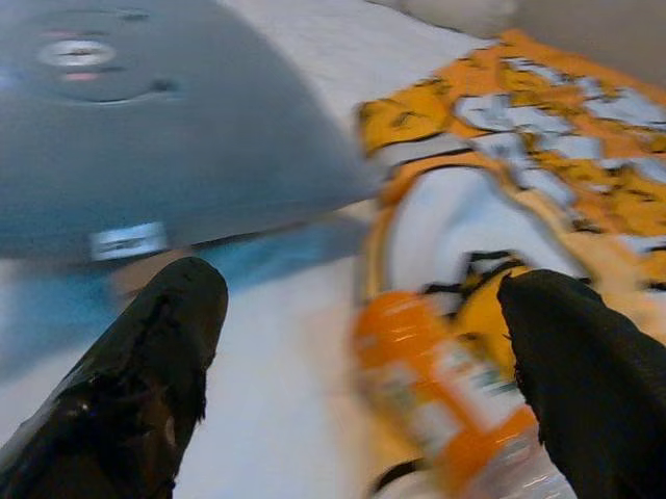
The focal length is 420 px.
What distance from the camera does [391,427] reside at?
0.206m

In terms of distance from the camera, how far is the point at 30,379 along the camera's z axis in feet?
0.698

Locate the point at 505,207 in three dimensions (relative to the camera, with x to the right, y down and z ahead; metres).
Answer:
(0.112, -0.026, 0.276)

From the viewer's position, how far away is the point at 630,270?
25.6 centimetres

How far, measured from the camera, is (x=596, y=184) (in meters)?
0.460

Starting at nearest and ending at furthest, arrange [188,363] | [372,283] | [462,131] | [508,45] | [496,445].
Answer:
[188,363], [496,445], [372,283], [462,131], [508,45]

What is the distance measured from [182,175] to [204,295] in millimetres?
144

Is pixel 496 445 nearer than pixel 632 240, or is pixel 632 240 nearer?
pixel 496 445

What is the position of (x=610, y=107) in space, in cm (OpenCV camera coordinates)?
(45.2, -22.9, 68.9)

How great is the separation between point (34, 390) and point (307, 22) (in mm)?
749

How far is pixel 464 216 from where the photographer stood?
0.263 meters

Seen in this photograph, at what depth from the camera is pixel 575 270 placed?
25.4 cm

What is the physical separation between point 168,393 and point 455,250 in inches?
8.32

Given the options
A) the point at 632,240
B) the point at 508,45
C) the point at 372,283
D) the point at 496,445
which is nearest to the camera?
the point at 496,445

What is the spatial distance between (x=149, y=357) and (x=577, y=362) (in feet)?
0.235

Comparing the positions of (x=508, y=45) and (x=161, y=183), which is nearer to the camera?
(x=161, y=183)

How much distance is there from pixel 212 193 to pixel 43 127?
80 millimetres

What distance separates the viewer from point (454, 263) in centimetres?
24.9

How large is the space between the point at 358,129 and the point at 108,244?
29.1cm

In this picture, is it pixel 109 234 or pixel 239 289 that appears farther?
pixel 239 289

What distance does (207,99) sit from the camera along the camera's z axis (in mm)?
225

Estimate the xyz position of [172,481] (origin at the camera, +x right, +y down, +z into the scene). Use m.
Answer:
(-0.026, 0.038, 0.068)

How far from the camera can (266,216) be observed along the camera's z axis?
0.265m
